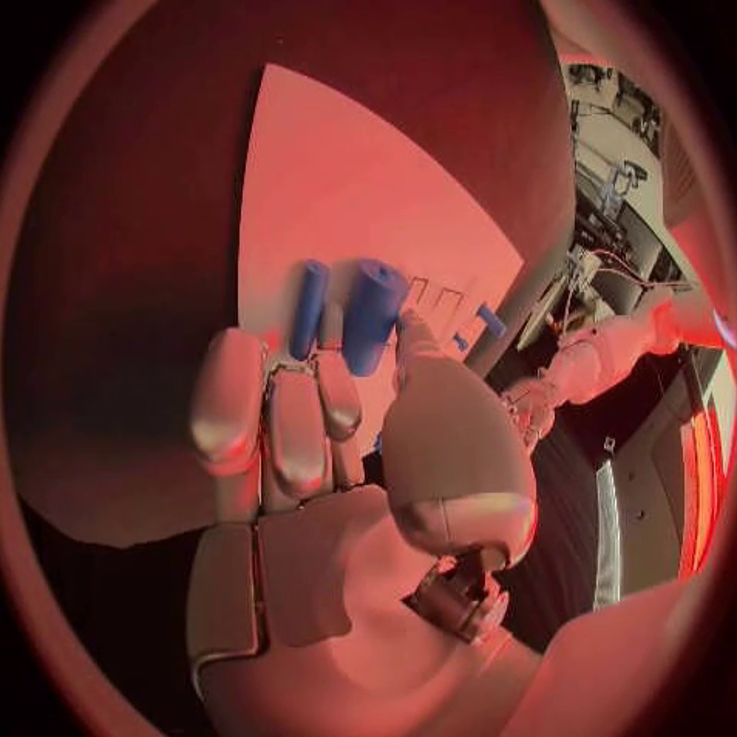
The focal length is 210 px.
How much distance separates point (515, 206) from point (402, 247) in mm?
171

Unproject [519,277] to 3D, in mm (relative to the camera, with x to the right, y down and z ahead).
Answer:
(279, -134, 312)

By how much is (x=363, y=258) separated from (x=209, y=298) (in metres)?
0.092

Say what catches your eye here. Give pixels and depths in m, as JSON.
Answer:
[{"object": "short blue cylinder", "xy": [370, 315], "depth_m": 0.127}]

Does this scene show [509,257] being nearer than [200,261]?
No

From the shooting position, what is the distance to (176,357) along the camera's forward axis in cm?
9.0

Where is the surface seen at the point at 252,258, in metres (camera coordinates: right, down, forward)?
(-0.056, -0.043, 0.087)

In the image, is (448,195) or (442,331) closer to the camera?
(448,195)

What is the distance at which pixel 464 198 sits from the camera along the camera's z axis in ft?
0.450

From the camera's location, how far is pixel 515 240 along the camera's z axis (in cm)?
22.3

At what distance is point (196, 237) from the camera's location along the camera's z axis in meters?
0.067

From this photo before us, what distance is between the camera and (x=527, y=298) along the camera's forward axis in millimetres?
440

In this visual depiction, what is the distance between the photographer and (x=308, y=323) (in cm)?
11.4

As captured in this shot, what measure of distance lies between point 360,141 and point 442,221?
0.086 meters

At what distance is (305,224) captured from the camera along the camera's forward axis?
0.305ft

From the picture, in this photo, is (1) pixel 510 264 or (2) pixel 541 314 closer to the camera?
(1) pixel 510 264

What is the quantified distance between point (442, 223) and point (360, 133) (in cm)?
8.9

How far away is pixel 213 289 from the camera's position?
8.5 centimetres
